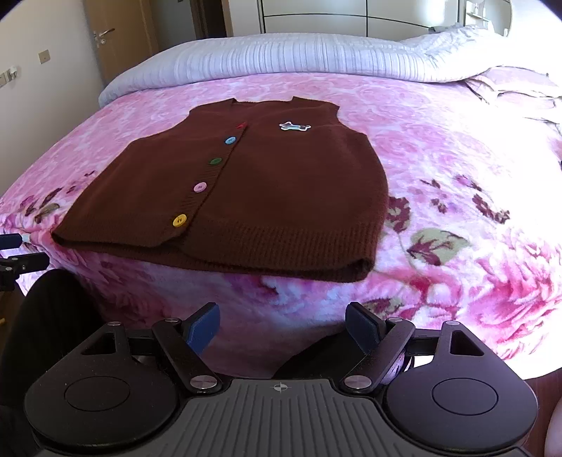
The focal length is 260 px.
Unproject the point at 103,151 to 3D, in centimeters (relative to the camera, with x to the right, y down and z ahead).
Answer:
(-43.4, -22.3, 49.4)

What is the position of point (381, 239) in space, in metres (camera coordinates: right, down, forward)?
(0.104, -0.005, 0.265)

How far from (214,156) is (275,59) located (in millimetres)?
596

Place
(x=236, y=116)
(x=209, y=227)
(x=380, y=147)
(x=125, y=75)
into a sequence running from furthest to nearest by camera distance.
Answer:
(x=125, y=75) > (x=236, y=116) > (x=380, y=147) > (x=209, y=227)

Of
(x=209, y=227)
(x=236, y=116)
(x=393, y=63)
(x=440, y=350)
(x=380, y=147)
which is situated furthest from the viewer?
(x=393, y=63)

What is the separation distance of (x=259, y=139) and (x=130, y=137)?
1.192 ft

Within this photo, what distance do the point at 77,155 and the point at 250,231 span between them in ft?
2.03

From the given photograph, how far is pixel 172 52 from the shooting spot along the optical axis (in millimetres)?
816

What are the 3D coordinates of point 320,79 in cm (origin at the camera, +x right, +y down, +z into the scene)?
(10.9, -48.9, 66.7)

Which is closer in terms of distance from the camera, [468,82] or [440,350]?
[440,350]

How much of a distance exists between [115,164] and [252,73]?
604 mm

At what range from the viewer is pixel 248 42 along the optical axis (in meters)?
0.75

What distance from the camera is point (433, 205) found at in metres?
0.30

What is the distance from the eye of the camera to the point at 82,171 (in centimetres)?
43.9

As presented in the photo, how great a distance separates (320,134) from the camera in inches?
15.82

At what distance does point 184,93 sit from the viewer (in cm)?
71.6

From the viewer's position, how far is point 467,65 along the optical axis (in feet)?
1.83

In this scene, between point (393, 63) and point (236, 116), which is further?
point (393, 63)

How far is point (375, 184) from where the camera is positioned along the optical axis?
30.6cm

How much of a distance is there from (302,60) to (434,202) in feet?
2.27

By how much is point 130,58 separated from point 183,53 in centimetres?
128.4

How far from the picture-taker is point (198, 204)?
299 millimetres

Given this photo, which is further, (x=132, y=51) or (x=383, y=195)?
(x=132, y=51)
